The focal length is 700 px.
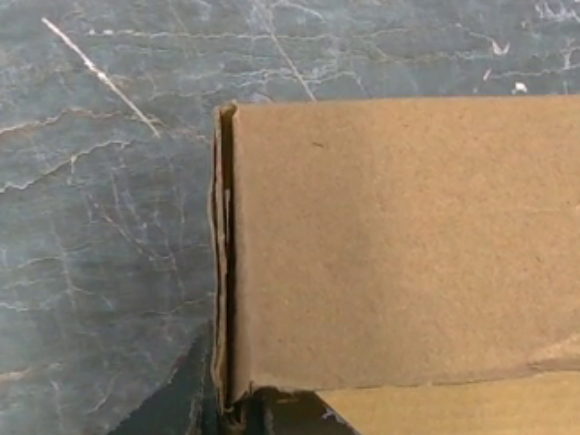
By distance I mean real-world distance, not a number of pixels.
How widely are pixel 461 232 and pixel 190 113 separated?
0.748 feet

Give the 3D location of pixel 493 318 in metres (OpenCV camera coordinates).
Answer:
(0.029, 0.015, 0.102)

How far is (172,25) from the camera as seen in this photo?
322 millimetres

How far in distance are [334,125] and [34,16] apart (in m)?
0.23

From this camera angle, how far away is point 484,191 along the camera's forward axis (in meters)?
0.11

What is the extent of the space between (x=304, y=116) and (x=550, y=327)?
0.163ft

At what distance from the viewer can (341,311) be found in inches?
3.95

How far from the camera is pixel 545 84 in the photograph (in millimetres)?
410

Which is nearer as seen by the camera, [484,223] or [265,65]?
[484,223]

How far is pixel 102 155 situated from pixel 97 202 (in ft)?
0.07

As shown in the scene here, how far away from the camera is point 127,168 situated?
30.3 cm

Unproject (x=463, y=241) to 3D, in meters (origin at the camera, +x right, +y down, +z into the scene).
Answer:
(0.026, 0.004, 0.107)

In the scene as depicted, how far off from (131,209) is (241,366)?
0.701 feet

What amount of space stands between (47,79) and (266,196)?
0.22 meters

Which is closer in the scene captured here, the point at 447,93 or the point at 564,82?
the point at 447,93

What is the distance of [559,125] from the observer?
0.12 metres

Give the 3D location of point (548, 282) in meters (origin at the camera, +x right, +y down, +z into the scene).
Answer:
(0.038, 0.010, 0.106)

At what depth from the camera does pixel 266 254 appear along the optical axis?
0.10 m

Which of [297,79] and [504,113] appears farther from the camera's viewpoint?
[297,79]

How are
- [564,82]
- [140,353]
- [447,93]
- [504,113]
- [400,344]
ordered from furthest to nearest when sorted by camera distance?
[564,82] > [447,93] > [140,353] > [504,113] > [400,344]

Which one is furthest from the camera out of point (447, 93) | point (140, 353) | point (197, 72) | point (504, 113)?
point (447, 93)

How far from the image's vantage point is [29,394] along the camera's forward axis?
0.27 meters

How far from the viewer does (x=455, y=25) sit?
0.39 meters
